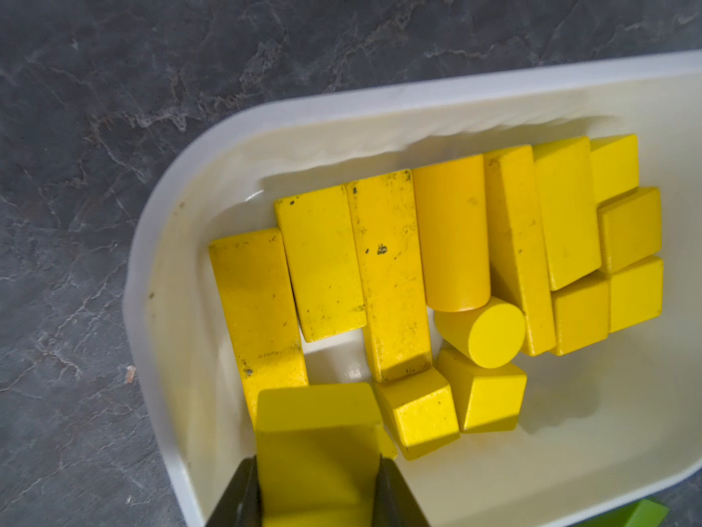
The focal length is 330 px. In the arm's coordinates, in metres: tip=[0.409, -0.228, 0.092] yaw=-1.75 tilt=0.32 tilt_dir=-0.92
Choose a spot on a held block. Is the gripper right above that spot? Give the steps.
Held block: at (317, 414)
Going straight down, the gripper lands at: (315, 480)
Gap right in the picture ≈ -0.001 m
Gap up in the picture ≈ 0.025 m
Picture right, in the arm's axes = (cos(yaw), sin(yaw)) = (cos(-1.75), sin(-1.75)) = (-0.178, -0.984)
Picture up, in the arm's axes = (-sin(yaw), cos(yaw)) = (0.984, -0.178)
Move = gap right × picture right + gap up × picture up = -0.001 × (-0.178, -0.984) + 0.025 × (0.984, -0.178) = (0.025, -0.003) m
Target = tip + move = (0.409, -0.228) + (0.025, -0.003) = (0.434, -0.231) m
Distance to move = √(0.025² + (-0.003)²) = 0.025 m
Lined up (within 0.02 m)? 0.025 ≥ 0.02, so no
